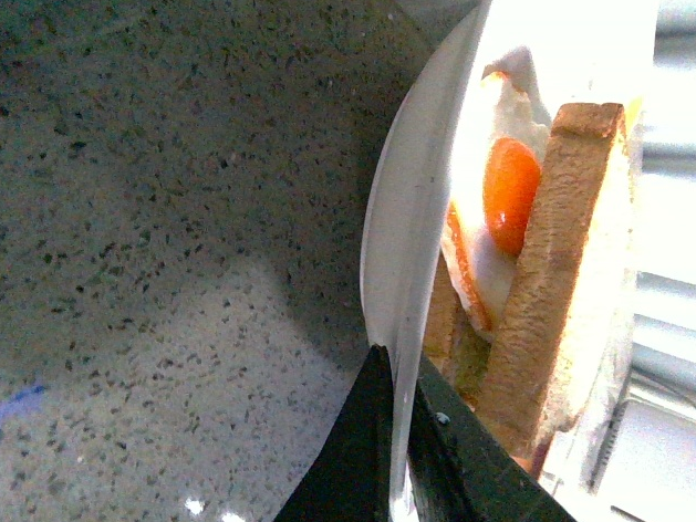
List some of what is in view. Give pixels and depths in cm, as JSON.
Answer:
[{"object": "fried egg", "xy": [510, 196], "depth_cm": 14.0}]

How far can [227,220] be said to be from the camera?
0.377ft

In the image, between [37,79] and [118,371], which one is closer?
[37,79]

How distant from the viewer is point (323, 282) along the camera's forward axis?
148 mm

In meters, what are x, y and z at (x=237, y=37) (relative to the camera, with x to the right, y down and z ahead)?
(-0.027, -0.054, 0.106)

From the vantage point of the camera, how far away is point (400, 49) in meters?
0.15

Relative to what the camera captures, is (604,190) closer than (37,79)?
No

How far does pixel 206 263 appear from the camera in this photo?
0.11 meters

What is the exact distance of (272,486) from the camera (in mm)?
151

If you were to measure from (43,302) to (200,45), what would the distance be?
0.211 ft

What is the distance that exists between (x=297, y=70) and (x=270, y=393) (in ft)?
0.32

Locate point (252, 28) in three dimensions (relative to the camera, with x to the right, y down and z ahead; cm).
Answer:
(-2.3, -5.7, 10.9)

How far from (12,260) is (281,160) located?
0.07 m

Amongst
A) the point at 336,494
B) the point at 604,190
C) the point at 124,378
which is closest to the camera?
the point at 336,494

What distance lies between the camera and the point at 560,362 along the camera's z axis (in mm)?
123

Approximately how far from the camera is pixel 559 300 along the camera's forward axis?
12.1cm

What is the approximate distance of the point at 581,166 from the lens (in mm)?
126

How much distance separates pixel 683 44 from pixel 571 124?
0.47 m
